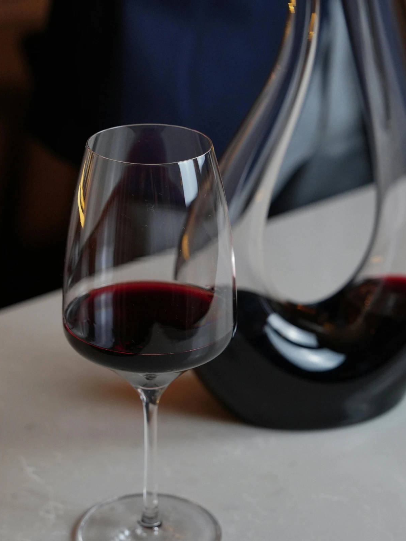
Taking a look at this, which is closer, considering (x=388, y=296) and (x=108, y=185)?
(x=108, y=185)

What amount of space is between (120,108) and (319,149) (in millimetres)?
439

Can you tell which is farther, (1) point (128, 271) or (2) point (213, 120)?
(2) point (213, 120)

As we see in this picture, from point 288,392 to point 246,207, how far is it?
14 centimetres

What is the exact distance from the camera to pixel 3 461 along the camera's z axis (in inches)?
23.4

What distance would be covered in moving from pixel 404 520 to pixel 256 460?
0.11m

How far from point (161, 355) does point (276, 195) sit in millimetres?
400

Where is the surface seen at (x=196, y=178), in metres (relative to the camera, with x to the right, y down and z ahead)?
(0.00, -0.05, 0.45)

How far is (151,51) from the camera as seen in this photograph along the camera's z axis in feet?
5.56

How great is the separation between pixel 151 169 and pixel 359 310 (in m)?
0.27

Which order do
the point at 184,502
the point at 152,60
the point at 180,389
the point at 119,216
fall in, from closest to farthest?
the point at 119,216
the point at 184,502
the point at 180,389
the point at 152,60

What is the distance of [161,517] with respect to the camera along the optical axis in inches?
21.2

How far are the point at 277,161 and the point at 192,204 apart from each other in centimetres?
20

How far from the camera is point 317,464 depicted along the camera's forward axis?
0.60 metres

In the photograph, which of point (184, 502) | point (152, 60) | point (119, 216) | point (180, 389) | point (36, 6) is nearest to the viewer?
point (119, 216)

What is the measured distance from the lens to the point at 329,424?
64cm

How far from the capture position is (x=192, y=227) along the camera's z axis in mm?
449

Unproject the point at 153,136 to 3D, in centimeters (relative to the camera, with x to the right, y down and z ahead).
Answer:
(-3, -7, 48)

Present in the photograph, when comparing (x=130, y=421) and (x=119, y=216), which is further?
(x=130, y=421)

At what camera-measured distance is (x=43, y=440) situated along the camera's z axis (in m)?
0.62

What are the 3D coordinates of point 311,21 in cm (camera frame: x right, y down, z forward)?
(7, -17, 61)

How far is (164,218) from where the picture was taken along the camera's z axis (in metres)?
0.44

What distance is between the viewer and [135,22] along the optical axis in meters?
1.69
